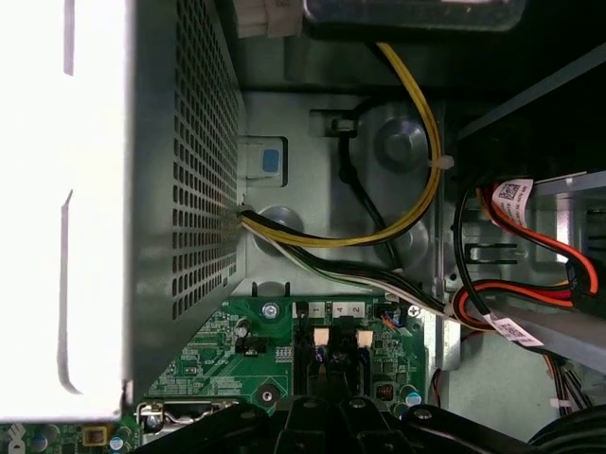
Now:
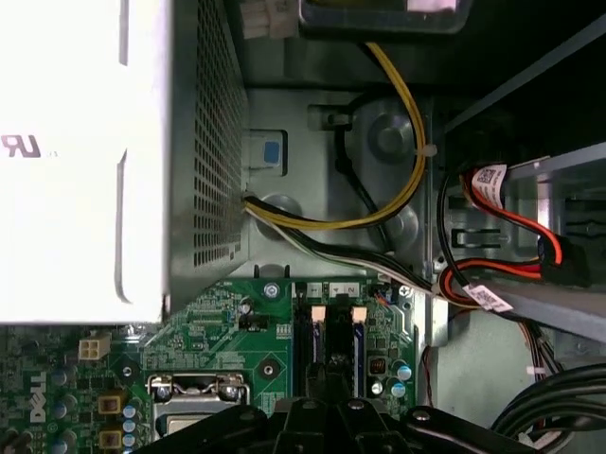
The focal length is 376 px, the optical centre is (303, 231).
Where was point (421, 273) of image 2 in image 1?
[432, 291]
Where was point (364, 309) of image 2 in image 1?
[369, 333]
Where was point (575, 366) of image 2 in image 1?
[604, 402]
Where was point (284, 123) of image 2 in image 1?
[284, 129]
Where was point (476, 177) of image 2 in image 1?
[497, 192]
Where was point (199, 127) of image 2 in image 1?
[180, 147]
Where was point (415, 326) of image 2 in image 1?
[424, 348]
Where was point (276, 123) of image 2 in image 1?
[276, 129]
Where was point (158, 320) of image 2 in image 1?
[116, 415]
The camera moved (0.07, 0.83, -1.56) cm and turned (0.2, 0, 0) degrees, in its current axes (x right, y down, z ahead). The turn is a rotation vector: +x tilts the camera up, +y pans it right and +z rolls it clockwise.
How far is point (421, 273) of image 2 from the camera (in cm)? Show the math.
In image 1: (432, 291)
Lens distortion: small
With the camera's turn undone = (432, 291) rotated by (-0.2, 0, 0) degrees = (432, 292)
Shift in y = 292 − 273 = 19 px
Pixels from centre = 292 − 231 = 61 px
Depth = (focal length × move down − pixels from centre × move ahead) ÷ shift = (376 × 0.83 − 61 × (-1.56)) ÷ 19 = (312.08 − (-95.16)) ÷ 19 = 407.24 ÷ 19 = 21.4 cm
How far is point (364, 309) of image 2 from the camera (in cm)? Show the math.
In image 1: (369, 333)
Lens distortion: small
With the camera's turn undone = (369, 333) rotated by (-0.2, 0, 0) degrees = (369, 334)
Shift in y = 334 − 309 = 25 px
Pixels from centre = 334 − 231 = 103 px
Depth = (focal length × move down − pixels from centre × move ahead) ÷ shift = (376 × 0.83 − 103 × (-1.56)) ÷ 25 = (312.08 − (-160.68)) ÷ 25 = 472.76 ÷ 25 = 18.9 cm
